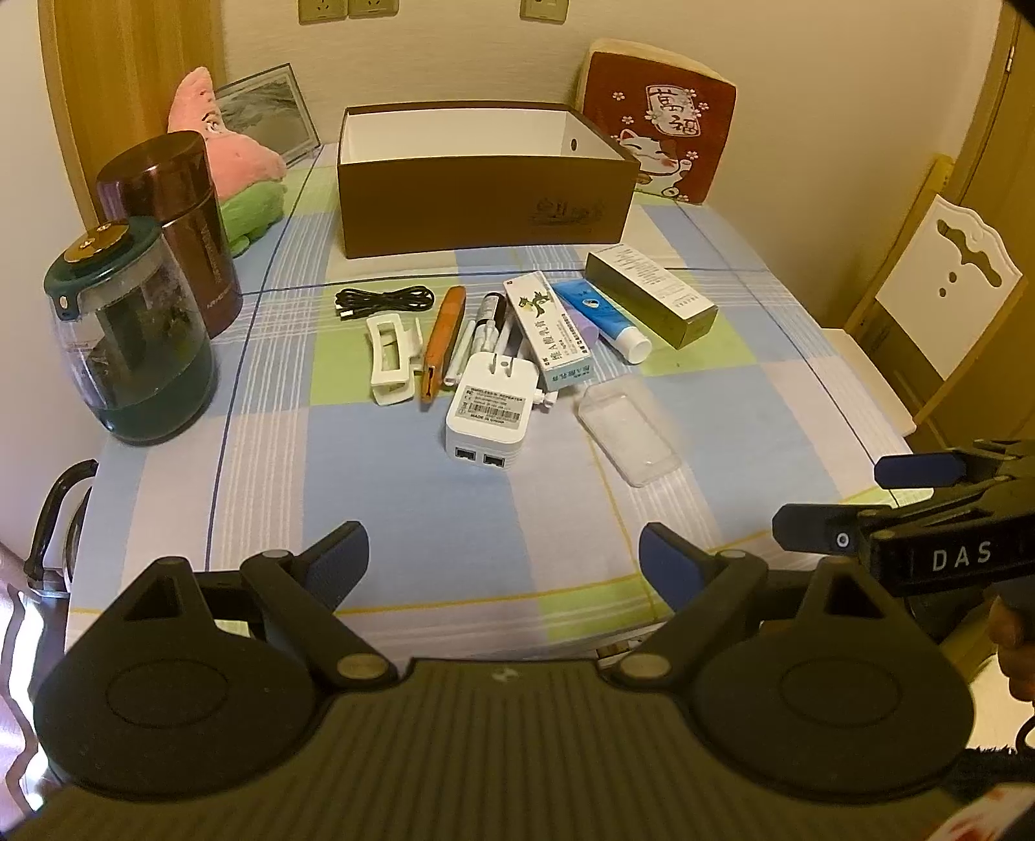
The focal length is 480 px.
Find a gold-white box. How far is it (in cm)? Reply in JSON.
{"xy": [650, 298], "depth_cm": 46.2}
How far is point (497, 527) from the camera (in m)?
0.322
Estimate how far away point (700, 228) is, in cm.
65.3
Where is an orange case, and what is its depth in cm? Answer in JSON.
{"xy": [442, 342], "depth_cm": 38.5}
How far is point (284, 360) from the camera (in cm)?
40.7
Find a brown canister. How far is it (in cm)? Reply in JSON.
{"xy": [174, 219], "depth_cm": 31.5}
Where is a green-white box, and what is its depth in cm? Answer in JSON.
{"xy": [548, 330], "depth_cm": 38.6}
